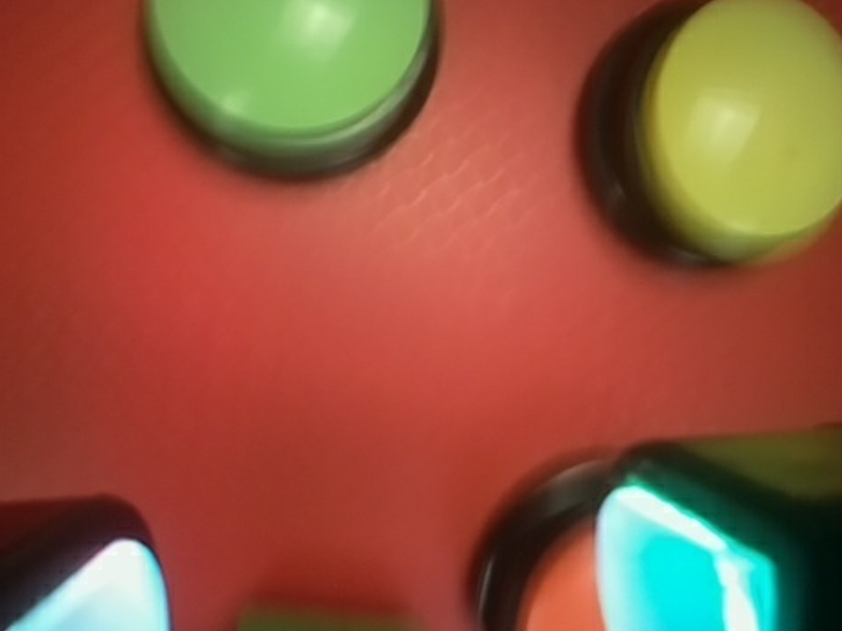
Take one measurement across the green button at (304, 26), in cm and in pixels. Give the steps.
True span ≈ 7.5 cm
Edge pixels: (148, 26), (432, 26)
Span in pixels = 432 − 148 = 284 px
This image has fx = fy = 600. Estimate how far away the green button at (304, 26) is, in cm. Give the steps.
Depth = focal length × true span ÷ span in pixels = 600 × 7.5 ÷ 284 = 15.8 cm
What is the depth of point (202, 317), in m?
0.185
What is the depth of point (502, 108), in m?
0.191
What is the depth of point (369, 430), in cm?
19.3
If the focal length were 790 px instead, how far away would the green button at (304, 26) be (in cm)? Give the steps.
Depth = focal length × true span ÷ span in pixels = 790 × 7.5 ÷ 284 = 20.9 cm
